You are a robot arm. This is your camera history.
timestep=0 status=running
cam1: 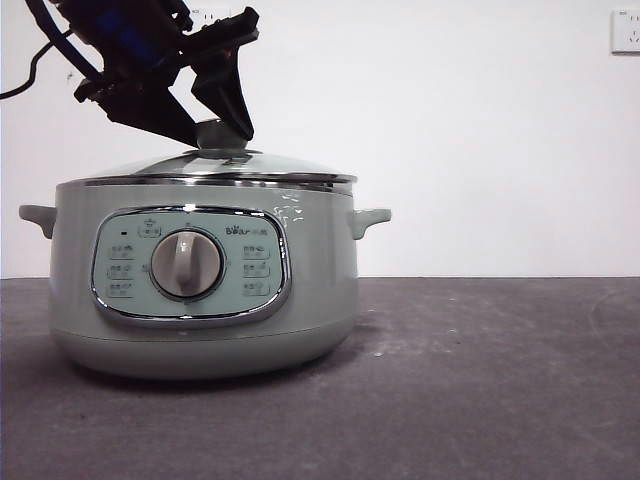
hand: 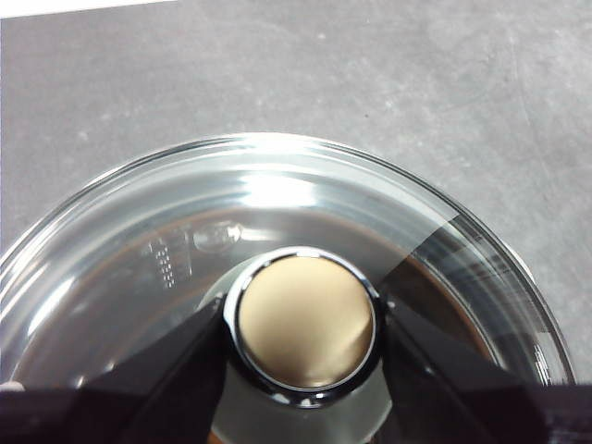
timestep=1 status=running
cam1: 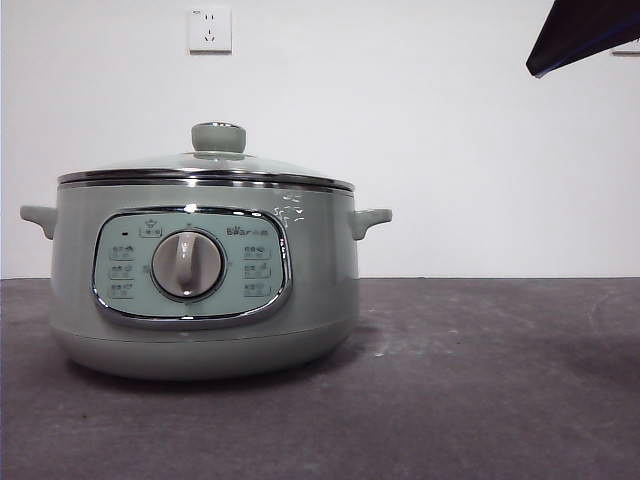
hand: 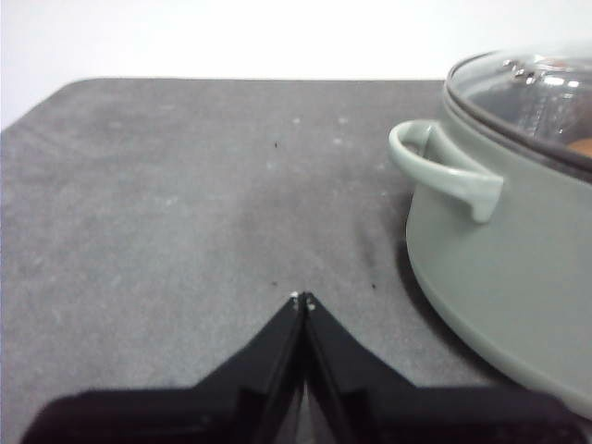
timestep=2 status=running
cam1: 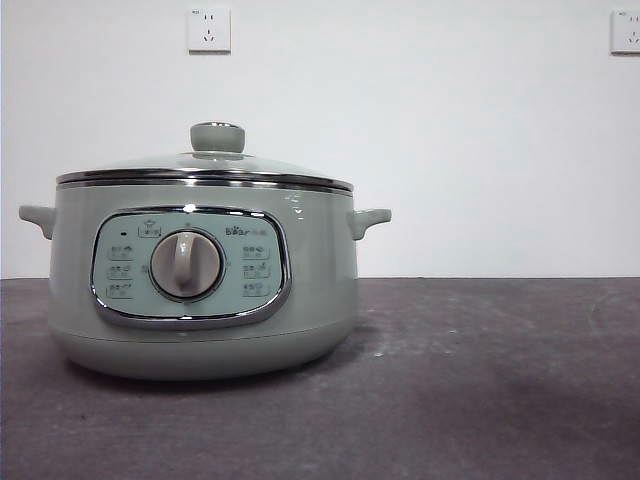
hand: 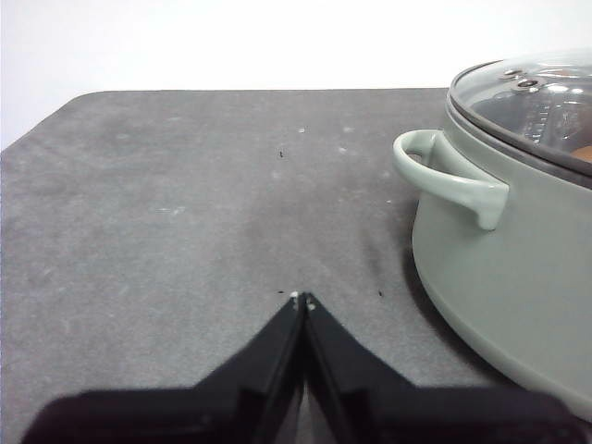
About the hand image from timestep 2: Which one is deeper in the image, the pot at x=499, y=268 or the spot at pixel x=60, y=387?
spot at pixel x=60, y=387
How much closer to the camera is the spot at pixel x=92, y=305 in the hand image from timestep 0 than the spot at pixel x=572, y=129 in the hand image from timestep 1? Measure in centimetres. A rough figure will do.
14
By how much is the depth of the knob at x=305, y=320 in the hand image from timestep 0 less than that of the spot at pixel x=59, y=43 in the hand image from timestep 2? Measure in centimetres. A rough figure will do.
57
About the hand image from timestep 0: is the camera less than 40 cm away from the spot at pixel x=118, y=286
yes
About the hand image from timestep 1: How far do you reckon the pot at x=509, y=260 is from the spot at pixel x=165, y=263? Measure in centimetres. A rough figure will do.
24
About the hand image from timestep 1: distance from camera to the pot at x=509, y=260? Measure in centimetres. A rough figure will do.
20
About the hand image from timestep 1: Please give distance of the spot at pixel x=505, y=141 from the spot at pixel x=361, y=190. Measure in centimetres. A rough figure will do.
24
